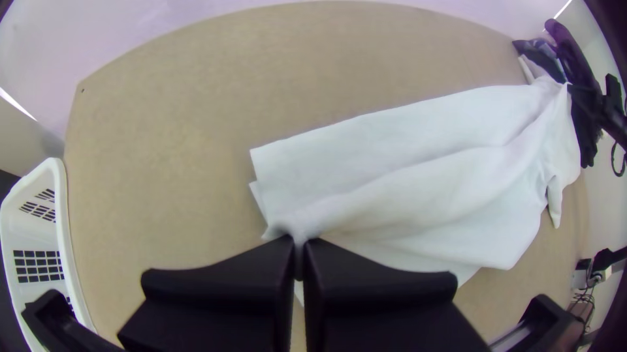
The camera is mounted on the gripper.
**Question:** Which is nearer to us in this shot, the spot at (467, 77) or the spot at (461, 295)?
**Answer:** spot at (461, 295)

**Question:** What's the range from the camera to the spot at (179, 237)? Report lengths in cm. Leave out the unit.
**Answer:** 17.1

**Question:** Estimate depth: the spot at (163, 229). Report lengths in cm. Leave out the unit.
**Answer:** 17.2

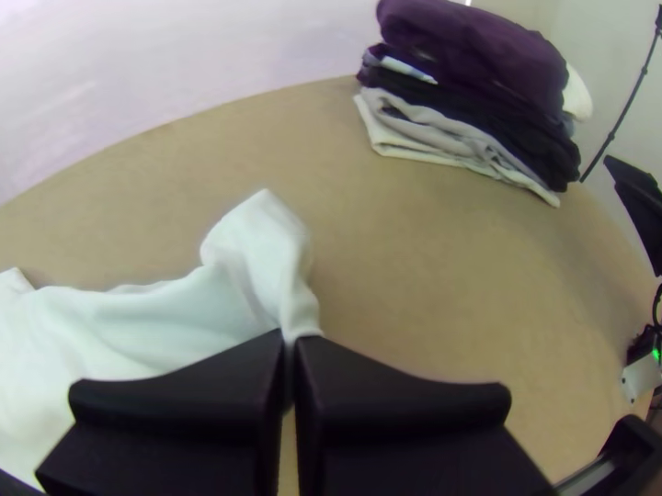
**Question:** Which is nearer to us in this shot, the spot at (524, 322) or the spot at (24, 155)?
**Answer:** spot at (524, 322)

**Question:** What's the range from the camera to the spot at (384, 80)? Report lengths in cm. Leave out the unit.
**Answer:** 35.1

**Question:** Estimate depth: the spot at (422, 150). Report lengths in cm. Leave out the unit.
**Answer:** 39.2

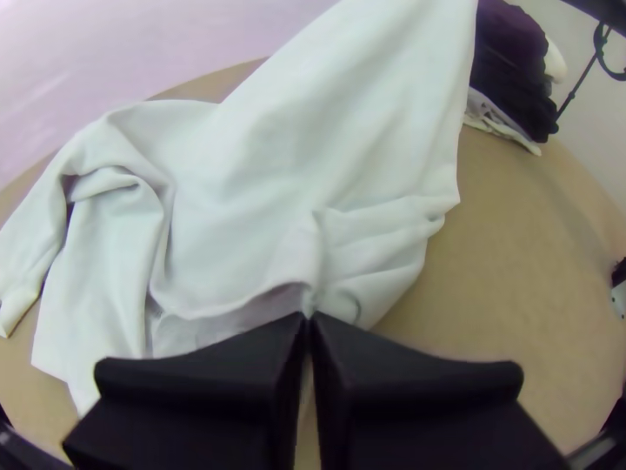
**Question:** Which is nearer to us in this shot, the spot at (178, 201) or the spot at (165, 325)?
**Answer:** spot at (165, 325)

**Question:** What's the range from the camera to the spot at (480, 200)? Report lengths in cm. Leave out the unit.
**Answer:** 31.8

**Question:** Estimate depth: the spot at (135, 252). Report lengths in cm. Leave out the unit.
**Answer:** 19.5

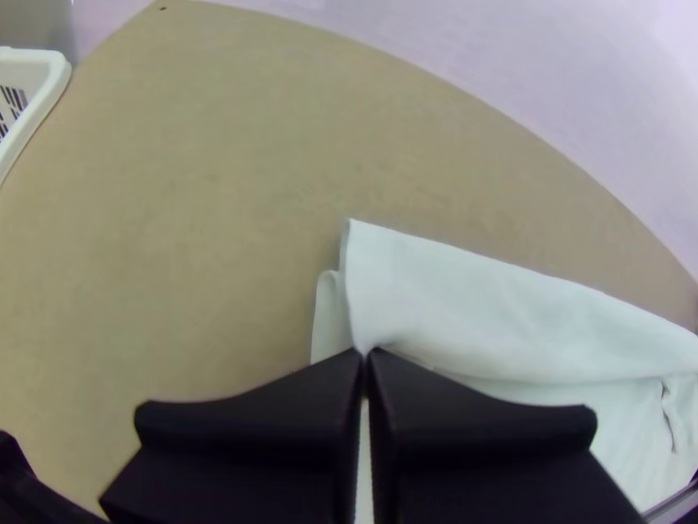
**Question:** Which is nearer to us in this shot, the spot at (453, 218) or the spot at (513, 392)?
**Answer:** spot at (513, 392)

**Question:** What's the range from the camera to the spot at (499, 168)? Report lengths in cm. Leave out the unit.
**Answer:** 25.5

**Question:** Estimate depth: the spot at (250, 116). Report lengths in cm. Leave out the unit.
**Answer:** 20.3

